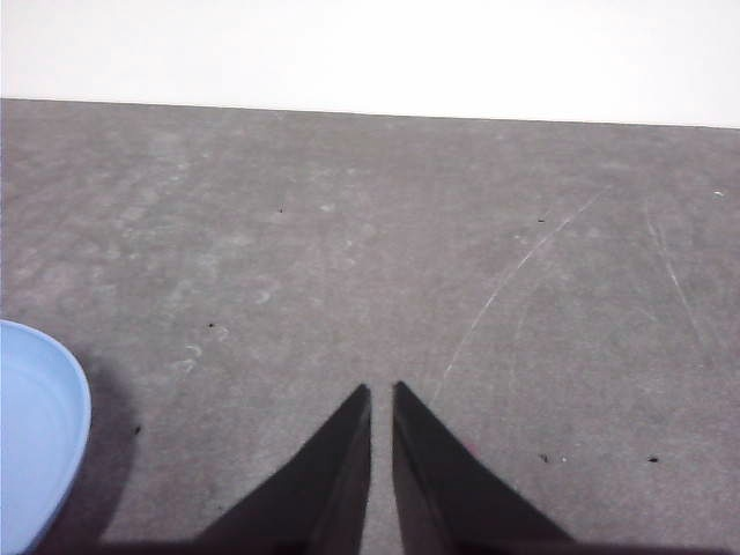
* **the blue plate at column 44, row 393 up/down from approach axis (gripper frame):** 8 cm down.
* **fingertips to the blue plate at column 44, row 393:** 22 cm.
